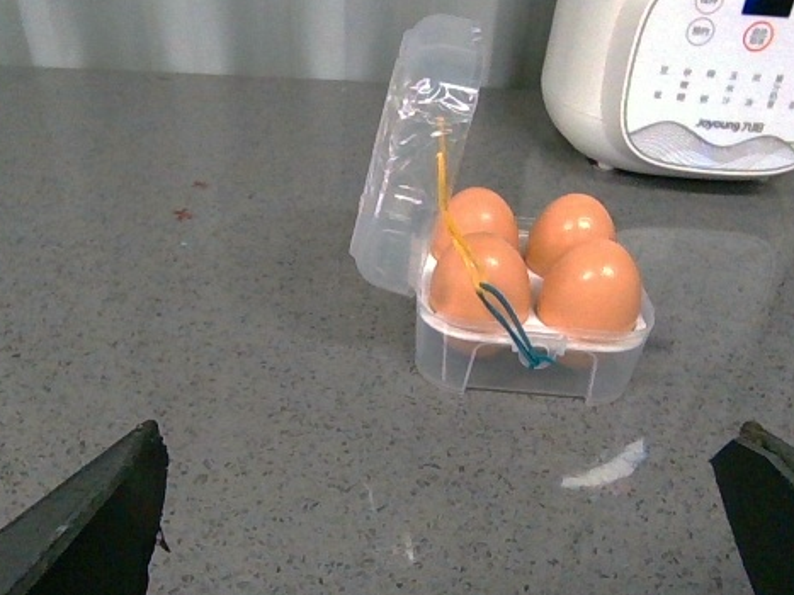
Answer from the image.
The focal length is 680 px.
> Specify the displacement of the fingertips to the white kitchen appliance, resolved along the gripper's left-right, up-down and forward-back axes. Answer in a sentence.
From the current fingertip position, the white kitchen appliance is reached by moving 7.8 inches right, 0.6 inches up and 14.5 inches forward.
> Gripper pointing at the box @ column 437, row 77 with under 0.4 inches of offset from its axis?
no
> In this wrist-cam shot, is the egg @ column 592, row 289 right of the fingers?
yes
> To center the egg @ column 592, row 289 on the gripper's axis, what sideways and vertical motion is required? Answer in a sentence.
Aligning the claw with the egg @ column 592, row 289 in the end effector's frame takes 2.9 inches right and 2.3 inches down.
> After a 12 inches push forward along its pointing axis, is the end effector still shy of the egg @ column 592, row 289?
no
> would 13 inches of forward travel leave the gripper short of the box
no
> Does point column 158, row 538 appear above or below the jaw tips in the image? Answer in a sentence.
In the image, point column 158, row 538 is below the jaw tips.
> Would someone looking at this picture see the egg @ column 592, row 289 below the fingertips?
No.
